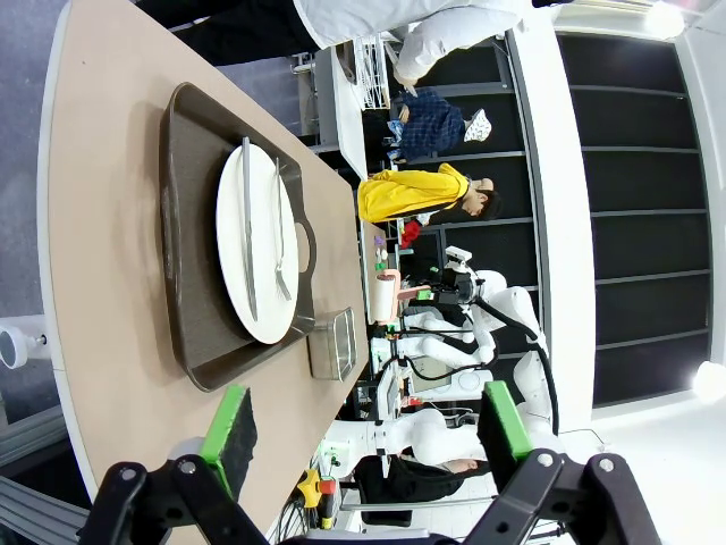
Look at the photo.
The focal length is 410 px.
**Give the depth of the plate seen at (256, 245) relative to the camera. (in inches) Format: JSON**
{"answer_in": 20.4}

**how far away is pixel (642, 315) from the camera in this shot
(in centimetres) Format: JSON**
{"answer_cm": 408.1}

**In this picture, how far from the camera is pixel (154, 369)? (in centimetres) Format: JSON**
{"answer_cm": 31.0}

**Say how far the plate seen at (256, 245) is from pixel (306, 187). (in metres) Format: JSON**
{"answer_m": 0.331}

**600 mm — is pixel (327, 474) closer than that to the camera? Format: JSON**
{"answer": false}

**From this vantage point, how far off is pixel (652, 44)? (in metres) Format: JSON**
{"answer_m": 3.744}

